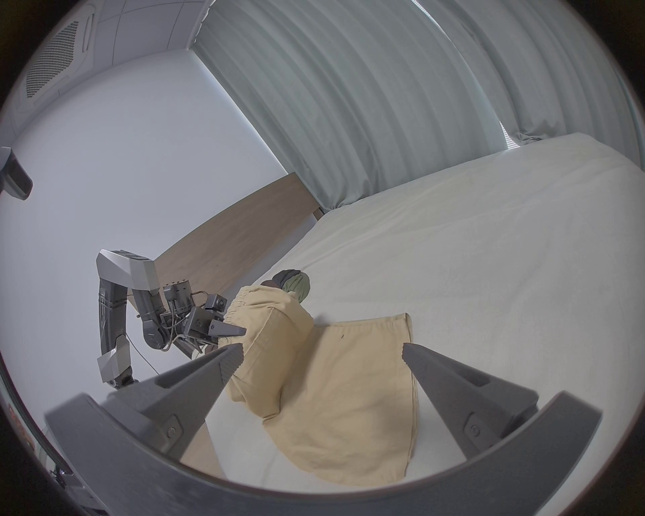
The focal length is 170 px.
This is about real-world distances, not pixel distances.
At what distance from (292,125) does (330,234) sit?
96.1cm

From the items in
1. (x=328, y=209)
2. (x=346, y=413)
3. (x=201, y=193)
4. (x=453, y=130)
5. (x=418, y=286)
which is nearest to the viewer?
(x=346, y=413)

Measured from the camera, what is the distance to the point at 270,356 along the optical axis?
0.254m

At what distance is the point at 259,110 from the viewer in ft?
3.699

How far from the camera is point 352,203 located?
1337mm

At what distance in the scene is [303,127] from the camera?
1119mm

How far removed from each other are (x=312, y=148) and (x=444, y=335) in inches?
55.79

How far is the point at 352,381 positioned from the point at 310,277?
0.445m

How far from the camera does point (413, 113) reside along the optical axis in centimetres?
73.0

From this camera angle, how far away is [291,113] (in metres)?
1.076

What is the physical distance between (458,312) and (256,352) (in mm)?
322

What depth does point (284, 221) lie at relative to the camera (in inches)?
50.71

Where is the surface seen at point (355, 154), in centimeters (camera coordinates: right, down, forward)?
(23.1, -71.5, 107.5)

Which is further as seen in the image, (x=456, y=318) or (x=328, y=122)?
(x=328, y=122)

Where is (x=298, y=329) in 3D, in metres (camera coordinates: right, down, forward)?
(-0.044, 0.132, 0.314)

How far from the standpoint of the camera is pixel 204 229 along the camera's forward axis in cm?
92.1

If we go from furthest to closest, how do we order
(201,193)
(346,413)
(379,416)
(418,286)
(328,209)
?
(328,209)
(201,193)
(418,286)
(346,413)
(379,416)

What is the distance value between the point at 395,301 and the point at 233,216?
1.082 m

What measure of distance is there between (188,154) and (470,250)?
156.0 centimetres

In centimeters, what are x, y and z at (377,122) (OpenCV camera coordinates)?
(34.5, -84.0, 87.1)

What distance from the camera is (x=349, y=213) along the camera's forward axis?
1.105 metres

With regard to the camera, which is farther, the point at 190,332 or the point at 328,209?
the point at 328,209

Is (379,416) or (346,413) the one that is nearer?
(379,416)
